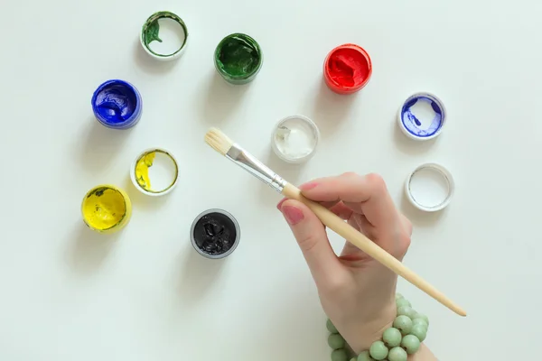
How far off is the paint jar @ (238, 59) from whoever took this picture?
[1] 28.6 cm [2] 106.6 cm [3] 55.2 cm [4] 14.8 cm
3
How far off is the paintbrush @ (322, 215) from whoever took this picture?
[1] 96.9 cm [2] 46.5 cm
2
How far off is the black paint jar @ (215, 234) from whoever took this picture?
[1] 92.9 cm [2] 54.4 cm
2
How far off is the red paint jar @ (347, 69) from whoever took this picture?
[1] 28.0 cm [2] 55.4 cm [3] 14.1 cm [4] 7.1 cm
2
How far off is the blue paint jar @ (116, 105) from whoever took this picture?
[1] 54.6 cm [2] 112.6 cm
1
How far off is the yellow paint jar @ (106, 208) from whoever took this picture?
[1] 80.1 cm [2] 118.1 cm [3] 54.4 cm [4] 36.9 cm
3
